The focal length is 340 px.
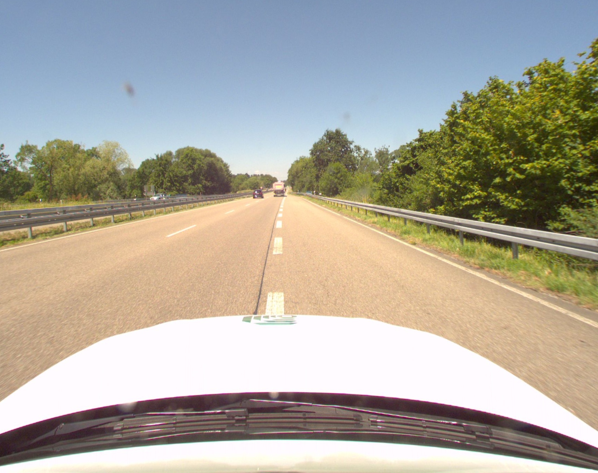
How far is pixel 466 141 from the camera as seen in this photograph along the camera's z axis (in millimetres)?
10493

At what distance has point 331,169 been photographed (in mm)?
51326

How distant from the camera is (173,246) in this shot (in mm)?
9262

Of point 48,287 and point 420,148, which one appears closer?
point 48,287

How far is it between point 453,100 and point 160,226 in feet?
40.5

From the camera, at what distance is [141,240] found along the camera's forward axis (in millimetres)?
10397

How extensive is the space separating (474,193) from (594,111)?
3.09m

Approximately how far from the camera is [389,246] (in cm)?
938

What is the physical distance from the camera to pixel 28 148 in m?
42.1

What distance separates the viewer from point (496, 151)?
9714 millimetres

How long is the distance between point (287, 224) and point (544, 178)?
912cm

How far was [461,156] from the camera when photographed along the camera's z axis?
36.7 ft

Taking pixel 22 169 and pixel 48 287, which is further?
pixel 22 169

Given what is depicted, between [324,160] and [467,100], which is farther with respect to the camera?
[324,160]

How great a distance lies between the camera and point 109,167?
1981 inches

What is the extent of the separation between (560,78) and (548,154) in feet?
8.70

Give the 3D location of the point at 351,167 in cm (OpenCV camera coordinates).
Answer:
(881, -1197, 5870)

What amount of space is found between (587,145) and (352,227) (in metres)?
7.31

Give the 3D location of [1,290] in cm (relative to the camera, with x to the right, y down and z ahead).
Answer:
(-469, 85, 500)

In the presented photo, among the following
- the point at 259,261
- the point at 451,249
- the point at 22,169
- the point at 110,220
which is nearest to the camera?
the point at 259,261

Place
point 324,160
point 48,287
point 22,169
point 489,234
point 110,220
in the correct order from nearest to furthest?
point 48,287 → point 489,234 → point 110,220 → point 22,169 → point 324,160

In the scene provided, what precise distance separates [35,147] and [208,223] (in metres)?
45.1

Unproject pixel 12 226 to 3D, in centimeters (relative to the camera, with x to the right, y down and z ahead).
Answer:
(-948, -29, 1022)
